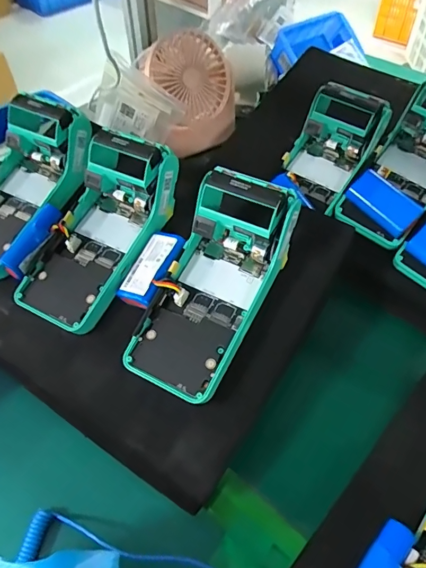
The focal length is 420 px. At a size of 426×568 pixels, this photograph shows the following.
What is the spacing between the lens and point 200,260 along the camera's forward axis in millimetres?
353

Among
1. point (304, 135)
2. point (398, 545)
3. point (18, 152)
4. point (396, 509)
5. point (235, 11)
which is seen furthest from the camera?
point (235, 11)

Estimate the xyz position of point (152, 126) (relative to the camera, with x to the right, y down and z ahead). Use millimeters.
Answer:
(-71, -184, 489)

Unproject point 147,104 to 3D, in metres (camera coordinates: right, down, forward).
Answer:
(-0.073, -0.200, 0.466)

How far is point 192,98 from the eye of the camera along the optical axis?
0.541 m

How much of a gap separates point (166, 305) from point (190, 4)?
0.649 meters

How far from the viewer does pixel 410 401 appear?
353mm

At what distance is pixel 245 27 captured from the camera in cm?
69.6

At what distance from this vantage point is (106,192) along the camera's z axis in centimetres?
37.6

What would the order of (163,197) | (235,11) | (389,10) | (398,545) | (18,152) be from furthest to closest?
(389,10) → (235,11) → (18,152) → (163,197) → (398,545)

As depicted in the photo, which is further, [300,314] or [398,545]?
[300,314]

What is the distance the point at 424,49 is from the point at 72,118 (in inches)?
73.98

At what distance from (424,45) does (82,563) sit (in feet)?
6.906

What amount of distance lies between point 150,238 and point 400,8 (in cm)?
258.1

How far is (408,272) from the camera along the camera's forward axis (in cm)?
39.9

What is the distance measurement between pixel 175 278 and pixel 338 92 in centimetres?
25.8

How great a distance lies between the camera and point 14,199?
399 mm

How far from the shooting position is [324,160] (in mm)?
453

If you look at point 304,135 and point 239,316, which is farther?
point 304,135

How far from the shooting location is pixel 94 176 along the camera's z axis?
14.75 inches

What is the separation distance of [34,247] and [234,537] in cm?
27.7

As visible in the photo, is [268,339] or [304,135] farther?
[304,135]

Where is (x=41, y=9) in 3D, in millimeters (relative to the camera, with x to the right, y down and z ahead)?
(-858, -1371, 2092)
